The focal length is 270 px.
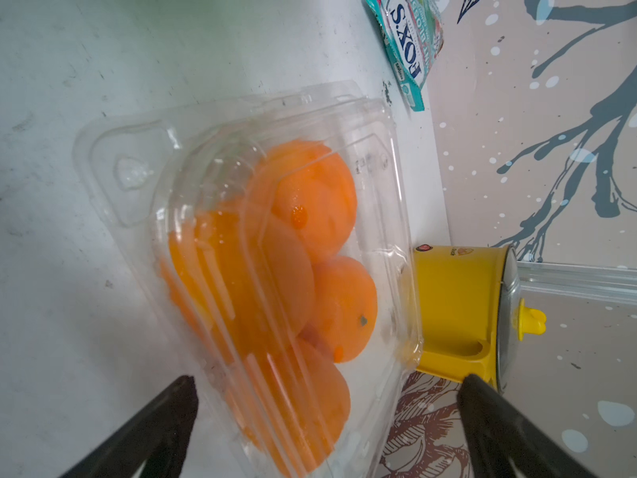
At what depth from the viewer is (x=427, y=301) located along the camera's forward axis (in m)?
0.326

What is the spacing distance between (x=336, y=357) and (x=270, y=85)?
0.182 meters

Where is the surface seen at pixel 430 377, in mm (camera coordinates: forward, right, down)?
(443, 188, 216)

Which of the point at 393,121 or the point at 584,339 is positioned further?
the point at 584,339

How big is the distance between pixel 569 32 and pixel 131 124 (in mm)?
505

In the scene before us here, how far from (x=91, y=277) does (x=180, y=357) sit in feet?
0.201

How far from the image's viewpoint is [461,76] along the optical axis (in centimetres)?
42.3

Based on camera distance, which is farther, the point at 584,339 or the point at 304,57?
the point at 584,339

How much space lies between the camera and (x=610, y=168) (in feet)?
1.241

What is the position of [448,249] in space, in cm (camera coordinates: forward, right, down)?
(36.2, 17.9, 1.3)

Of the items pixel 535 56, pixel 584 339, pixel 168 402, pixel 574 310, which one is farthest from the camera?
pixel 574 310

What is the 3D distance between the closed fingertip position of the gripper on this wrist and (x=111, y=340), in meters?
0.111

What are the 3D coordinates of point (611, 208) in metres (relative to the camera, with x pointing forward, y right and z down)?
(0.401, 0.460, -0.045)

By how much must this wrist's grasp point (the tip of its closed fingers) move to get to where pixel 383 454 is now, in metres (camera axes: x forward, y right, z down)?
(0.294, 0.091, 0.243)

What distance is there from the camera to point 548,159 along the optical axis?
16.38 inches

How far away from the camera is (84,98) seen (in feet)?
0.399

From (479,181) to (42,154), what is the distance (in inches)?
22.35

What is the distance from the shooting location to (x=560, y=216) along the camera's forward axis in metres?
0.446

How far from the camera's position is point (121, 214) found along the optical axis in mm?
134

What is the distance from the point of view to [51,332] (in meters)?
0.118

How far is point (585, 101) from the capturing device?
358 millimetres

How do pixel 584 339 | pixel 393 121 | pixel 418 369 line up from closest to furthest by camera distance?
pixel 418 369 < pixel 393 121 < pixel 584 339

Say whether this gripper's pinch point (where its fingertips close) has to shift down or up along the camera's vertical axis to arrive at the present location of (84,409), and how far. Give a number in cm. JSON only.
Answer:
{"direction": "down", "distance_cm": 2.3}

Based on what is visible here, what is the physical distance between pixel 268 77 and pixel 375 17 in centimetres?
18.7

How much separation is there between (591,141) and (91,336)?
1.937ft

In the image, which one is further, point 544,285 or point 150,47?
point 544,285

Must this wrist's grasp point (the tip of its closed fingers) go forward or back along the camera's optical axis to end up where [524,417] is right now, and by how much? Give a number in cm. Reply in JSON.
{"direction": "back", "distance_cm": 2.5}
